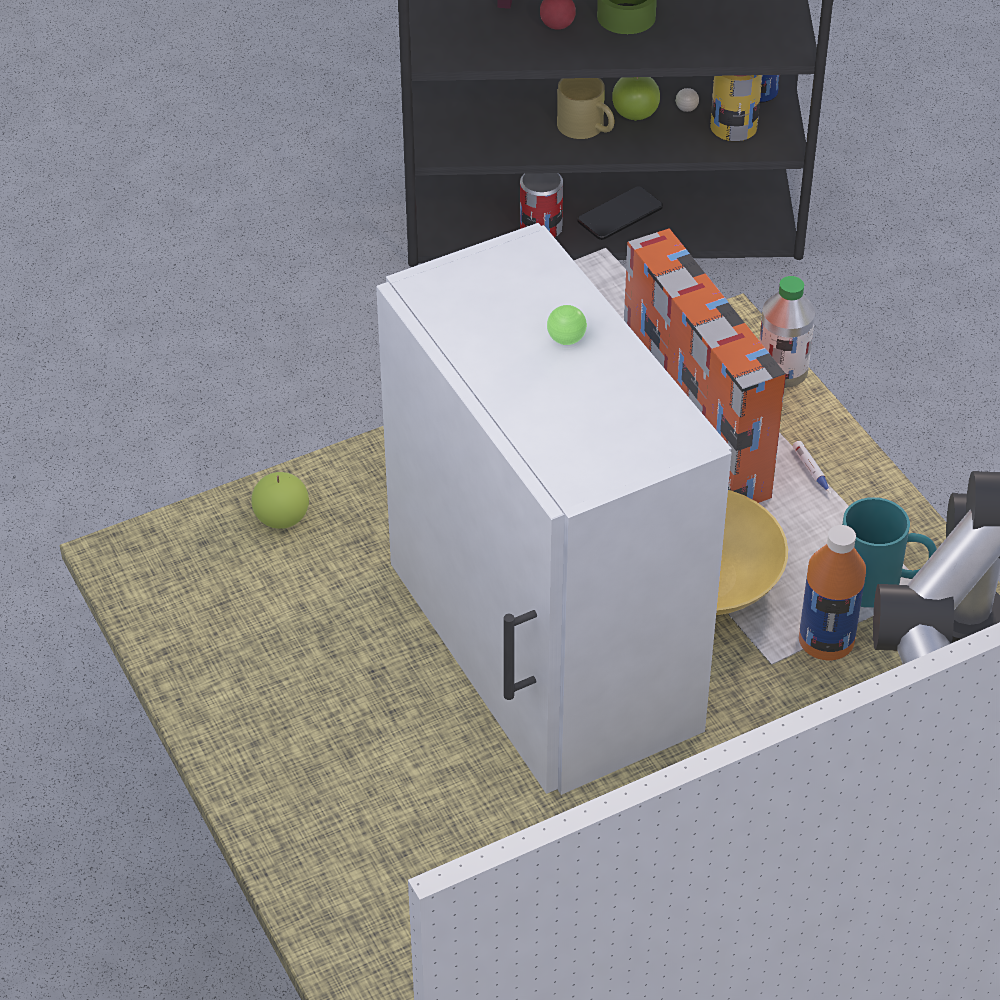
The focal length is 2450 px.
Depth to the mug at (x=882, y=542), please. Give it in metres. The distance from the camera to the mug at (x=882, y=542) is 2.83 m.
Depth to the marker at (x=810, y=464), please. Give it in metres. The distance from the camera to the marker at (x=810, y=464) is 2.95 m.
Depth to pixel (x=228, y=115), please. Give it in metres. The distance from the camera to pixel (x=228, y=115) is 4.54 m.
